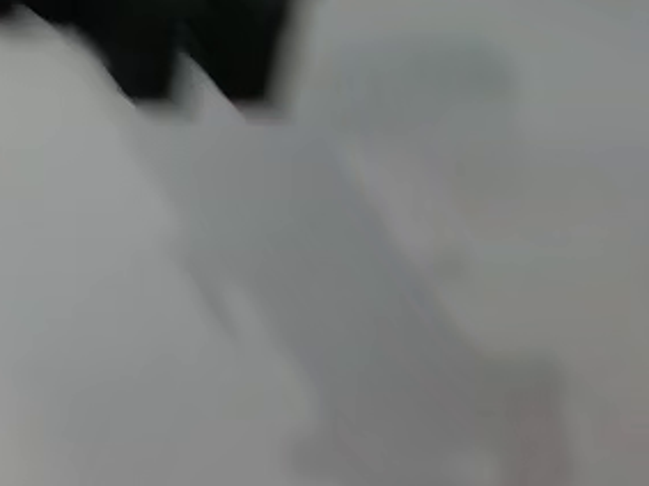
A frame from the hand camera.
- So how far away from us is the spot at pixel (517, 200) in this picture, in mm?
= 551
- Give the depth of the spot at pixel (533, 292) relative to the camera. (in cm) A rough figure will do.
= 51
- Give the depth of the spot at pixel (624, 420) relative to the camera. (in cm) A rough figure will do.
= 46
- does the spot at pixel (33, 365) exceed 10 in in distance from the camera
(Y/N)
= Y
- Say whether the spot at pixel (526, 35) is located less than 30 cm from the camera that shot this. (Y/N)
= N
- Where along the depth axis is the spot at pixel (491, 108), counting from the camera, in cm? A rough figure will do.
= 59
